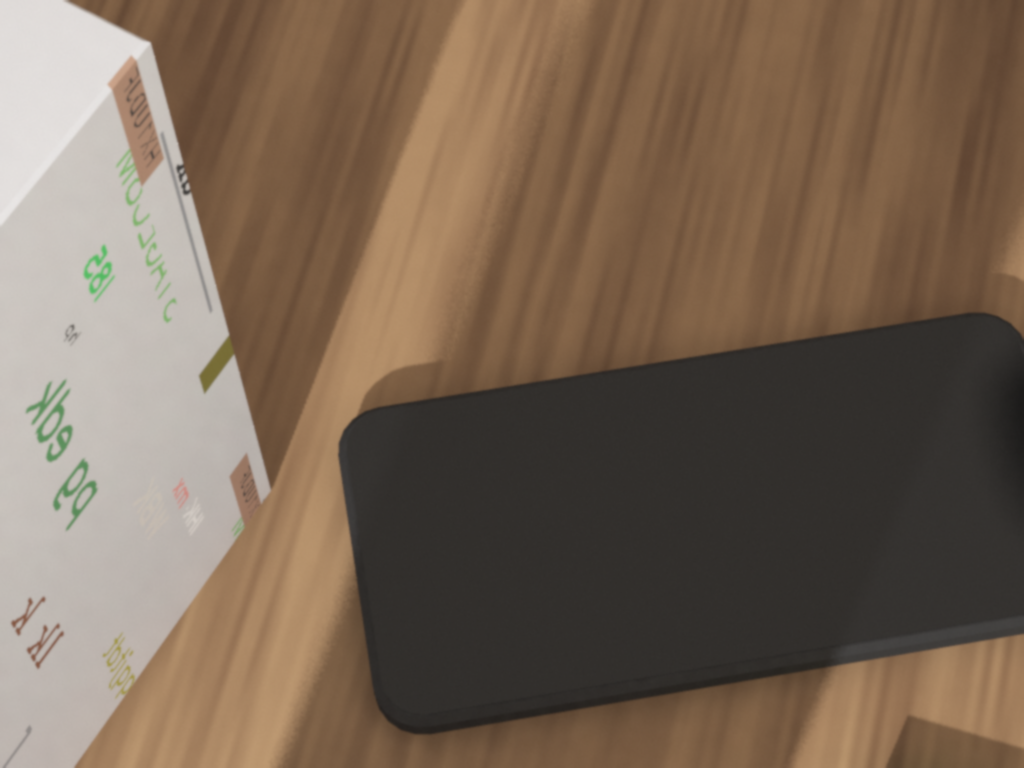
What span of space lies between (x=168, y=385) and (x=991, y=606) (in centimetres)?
17.6

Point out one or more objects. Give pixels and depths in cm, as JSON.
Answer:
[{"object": "phone", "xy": [689, 522], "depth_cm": 47.4}]

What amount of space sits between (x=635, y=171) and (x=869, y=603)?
0.12 meters

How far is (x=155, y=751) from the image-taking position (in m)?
0.46

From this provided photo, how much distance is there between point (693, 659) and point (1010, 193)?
140mm

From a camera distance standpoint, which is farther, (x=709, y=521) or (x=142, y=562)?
(x=709, y=521)

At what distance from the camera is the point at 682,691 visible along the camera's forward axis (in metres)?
0.46

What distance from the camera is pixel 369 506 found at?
47.7 centimetres

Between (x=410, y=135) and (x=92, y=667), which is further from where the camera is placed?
(x=410, y=135)

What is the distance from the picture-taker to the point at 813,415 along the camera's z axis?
1.593ft

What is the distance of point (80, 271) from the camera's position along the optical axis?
0.36 metres

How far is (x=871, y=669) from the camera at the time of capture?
1.534ft

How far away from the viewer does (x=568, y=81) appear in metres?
0.54

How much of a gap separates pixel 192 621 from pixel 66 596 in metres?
0.06

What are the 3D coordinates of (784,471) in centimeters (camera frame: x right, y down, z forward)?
(5.8, 1.9, 48.0)

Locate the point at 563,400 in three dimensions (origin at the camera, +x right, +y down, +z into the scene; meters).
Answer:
(0.011, 0.004, 0.488)

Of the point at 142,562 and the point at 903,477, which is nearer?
the point at 142,562

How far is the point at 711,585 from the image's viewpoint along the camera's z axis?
46.8cm
